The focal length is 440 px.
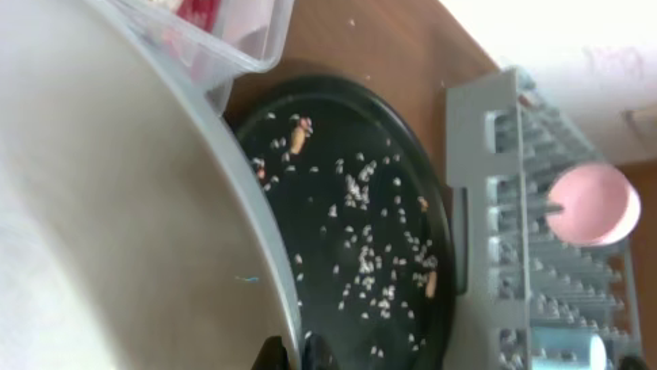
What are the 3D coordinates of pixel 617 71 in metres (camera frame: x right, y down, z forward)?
(0.522, -0.206, 0.835)

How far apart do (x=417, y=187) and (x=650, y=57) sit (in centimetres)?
54.5

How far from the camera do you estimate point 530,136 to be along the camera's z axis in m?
0.77

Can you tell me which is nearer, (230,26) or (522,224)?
(230,26)

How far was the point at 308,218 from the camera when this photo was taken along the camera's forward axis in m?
0.42

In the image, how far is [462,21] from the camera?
2.514ft

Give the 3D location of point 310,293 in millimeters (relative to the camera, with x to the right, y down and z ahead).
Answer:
(-17, 101, 408)

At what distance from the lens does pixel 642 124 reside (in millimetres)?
969

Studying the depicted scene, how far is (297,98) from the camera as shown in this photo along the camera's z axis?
1.430ft

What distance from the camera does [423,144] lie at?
612 mm

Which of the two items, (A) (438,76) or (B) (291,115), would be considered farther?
(A) (438,76)

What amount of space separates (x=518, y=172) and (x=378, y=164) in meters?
0.19

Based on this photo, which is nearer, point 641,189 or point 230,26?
point 230,26

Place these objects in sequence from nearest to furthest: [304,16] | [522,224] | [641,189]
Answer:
[304,16], [522,224], [641,189]

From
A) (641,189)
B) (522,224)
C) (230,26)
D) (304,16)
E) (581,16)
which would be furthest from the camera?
(641,189)

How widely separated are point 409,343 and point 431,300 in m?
0.07

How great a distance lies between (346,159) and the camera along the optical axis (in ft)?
1.58

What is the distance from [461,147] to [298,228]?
32.4cm

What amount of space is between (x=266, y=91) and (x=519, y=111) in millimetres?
364

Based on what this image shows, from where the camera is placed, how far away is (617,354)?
826 mm

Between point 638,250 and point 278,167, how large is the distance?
1026mm

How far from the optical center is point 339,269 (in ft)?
1.45

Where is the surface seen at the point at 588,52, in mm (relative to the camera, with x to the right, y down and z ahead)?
(452, -231, 801)
